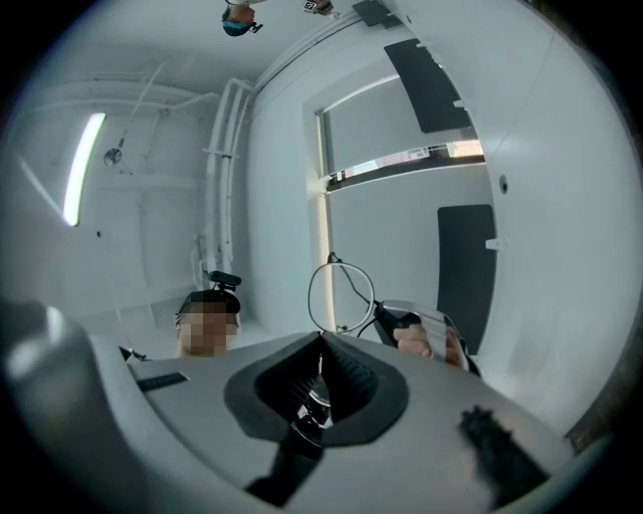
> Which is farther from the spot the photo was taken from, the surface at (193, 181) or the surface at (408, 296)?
The surface at (193, 181).
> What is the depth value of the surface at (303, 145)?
94.5 cm.
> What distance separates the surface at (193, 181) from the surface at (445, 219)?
241.1 cm.
